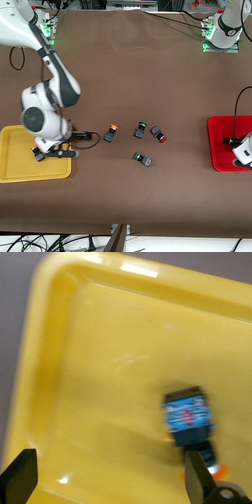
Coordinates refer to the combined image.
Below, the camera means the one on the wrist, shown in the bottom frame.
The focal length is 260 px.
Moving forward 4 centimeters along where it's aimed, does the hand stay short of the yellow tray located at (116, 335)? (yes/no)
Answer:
Yes.
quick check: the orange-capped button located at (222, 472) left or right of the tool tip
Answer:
Right.
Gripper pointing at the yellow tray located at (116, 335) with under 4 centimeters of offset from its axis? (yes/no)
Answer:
No.
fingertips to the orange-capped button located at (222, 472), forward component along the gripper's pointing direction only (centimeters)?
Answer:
3.8 centimeters.
